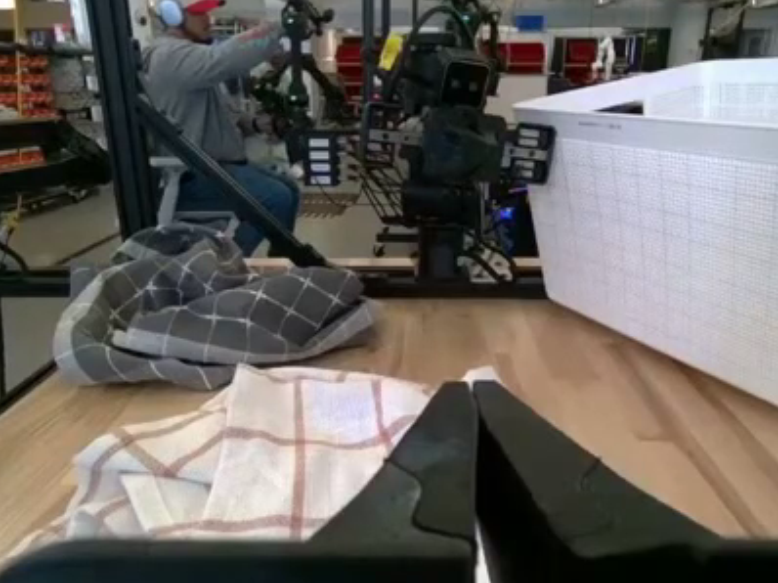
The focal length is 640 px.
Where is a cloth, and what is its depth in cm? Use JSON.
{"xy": [178, 315], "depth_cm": 58.9}
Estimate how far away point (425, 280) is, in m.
0.737
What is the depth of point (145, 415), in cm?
47.1
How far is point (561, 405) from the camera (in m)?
0.487
